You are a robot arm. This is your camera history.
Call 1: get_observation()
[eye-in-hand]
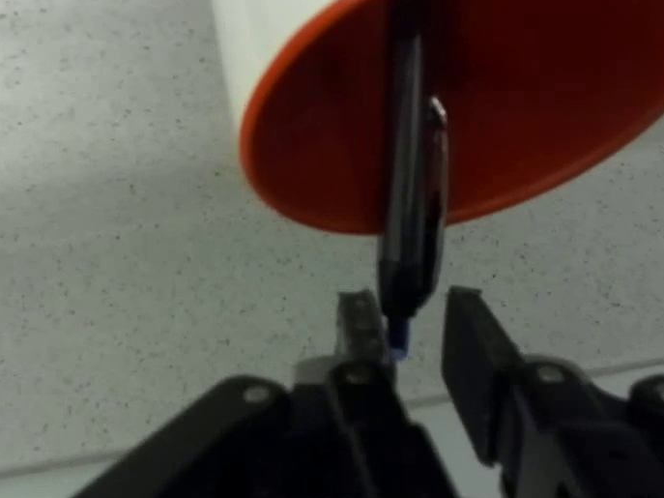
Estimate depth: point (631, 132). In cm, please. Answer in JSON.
{"answer_cm": 14.4}
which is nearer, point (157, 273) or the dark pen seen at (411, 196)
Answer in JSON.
{"answer": "dark pen seen at (411, 196)"}
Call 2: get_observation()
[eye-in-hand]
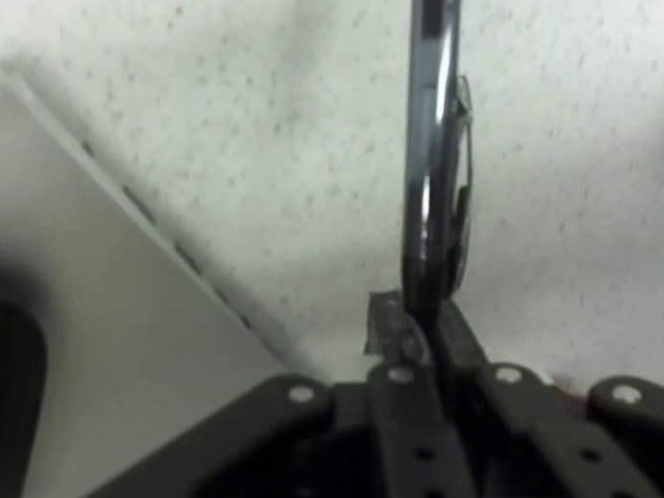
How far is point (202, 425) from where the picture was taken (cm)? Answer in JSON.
{"answer_cm": 11.1}
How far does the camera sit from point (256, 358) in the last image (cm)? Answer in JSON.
{"answer_cm": 22.6}
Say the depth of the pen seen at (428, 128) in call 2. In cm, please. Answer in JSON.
{"answer_cm": 14.6}
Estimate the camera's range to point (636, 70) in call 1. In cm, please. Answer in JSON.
{"answer_cm": 13.7}
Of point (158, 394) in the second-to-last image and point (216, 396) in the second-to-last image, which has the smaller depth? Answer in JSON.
{"answer": "point (216, 396) in the second-to-last image"}
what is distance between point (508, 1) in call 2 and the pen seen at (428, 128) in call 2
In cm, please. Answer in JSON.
{"answer_cm": 8.2}
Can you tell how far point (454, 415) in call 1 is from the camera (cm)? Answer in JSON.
{"answer_cm": 30.3}
